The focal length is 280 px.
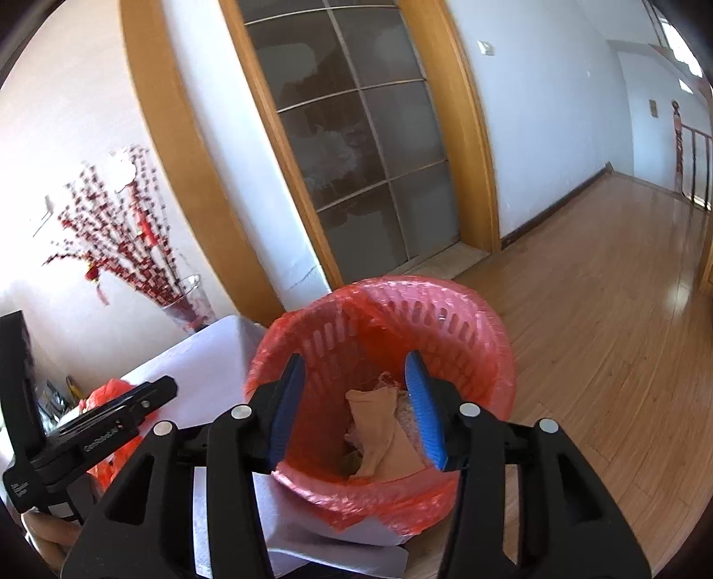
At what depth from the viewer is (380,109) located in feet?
3.82

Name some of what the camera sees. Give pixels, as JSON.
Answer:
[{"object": "wood-framed glass door", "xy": [352, 147]}]

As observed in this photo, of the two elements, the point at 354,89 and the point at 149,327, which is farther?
the point at 354,89

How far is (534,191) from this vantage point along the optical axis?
1473mm

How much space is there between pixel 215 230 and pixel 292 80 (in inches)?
30.00

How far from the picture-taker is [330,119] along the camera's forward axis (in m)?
1.09

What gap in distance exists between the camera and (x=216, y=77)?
0.61 m

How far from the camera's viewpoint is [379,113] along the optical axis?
3.844ft

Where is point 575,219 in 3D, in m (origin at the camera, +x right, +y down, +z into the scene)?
(1.637, -0.523, 1.521)

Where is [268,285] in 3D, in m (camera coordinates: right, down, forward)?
(-0.323, -0.015, 0.979)

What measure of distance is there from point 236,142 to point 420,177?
3.326ft

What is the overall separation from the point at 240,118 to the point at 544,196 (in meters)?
1.92

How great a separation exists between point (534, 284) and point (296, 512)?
1.43m

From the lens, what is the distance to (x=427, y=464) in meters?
0.31

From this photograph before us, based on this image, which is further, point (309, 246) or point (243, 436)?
point (309, 246)

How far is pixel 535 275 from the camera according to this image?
1.25m

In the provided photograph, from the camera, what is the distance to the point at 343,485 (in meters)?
0.17

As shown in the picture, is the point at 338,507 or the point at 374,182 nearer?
the point at 338,507
